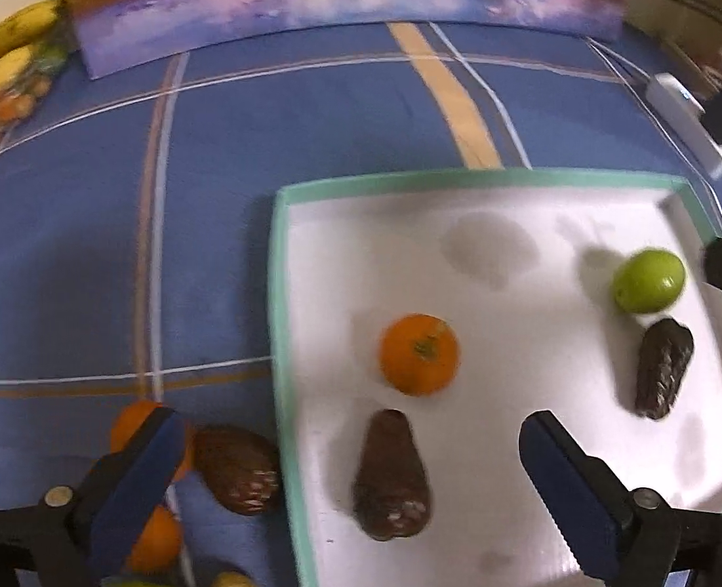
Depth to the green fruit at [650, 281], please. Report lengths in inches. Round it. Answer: 7 in.
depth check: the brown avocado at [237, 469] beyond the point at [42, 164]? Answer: No.
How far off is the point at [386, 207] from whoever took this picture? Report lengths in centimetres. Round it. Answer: 21 cm.
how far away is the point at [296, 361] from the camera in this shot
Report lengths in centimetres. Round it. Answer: 18 cm.
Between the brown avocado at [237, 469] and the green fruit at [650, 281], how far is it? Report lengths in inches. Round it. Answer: 9 in.
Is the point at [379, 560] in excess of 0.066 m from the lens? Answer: Yes.
